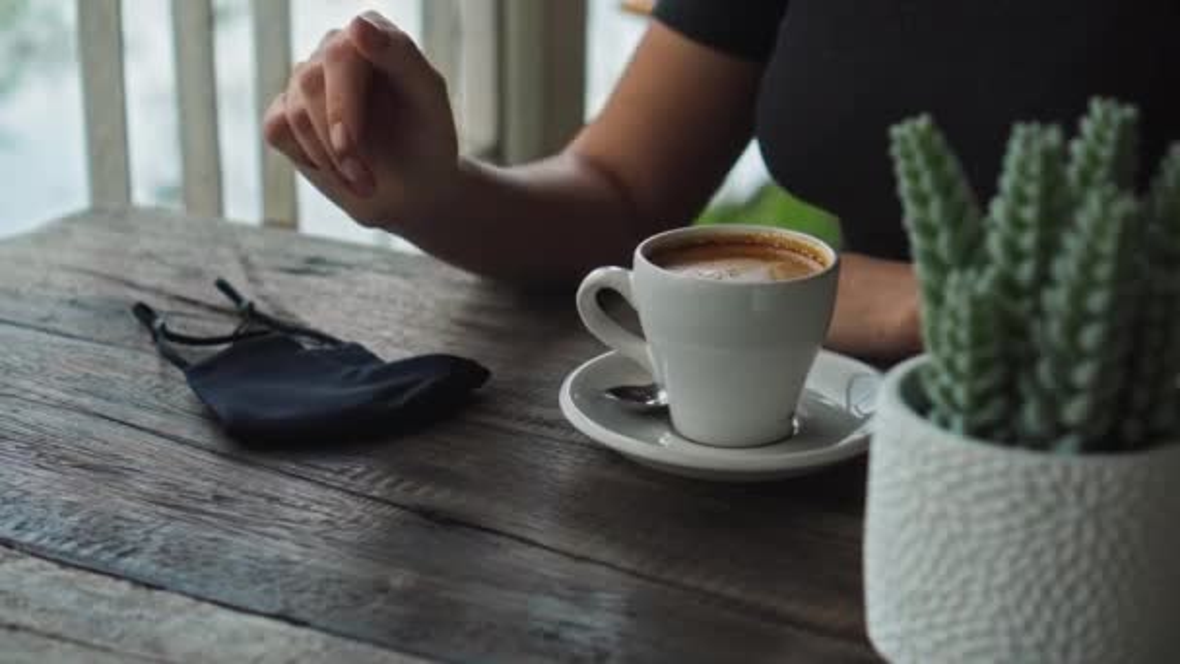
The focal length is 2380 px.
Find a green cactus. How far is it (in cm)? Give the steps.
Position in the image: (1025, 253)
Opposite edges: (1017, 435), (1033, 125)
Apparent size = sqrt((1033 - 1017)^2 + (435 - 125)^2) = 310 px
True size ≈ 11.7 cm
Distance from the camera = focal length * true size / apparent size = 2380 * 11.7 / 310 = 89.8 cm
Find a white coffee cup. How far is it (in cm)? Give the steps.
Position in the image: (721, 336)
Opposite edges: (579, 290), (810, 365)
Apparent size = sqrt((810 - 579)^2 + (365 - 290)^2) = 243 px
True size ≈ 11.7 cm
Distance from the camera = focal length * true size / apparent size = 2380 * 11.7 / 243 = 114.6 cm
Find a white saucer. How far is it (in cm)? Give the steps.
Position in the image: (682, 457)
Opposite edges: (561, 410), (868, 426)
Apparent size = sqrt((868 - 561)^2 + (426 - 410)^2) = 307 px
True size ≈ 15.5 cm
Distance from the camera = focal length * true size / apparent size = 2380 * 15.5 / 307 = 120.2 cm
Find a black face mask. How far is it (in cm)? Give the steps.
Position in the image: (311, 381)
Opposite edges: (160, 350), (462, 400)
Apparent size = sqrt((462 - 160)^2 + (400 - 350)^2) = 306 px
True size ≈ 16.0 cm
Distance from the camera = focal length * true size / apparent size = 2380 * 16.0 / 306 = 124.4 cm
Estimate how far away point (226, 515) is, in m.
1.115
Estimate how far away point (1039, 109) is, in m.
1.406
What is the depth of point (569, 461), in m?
1.176
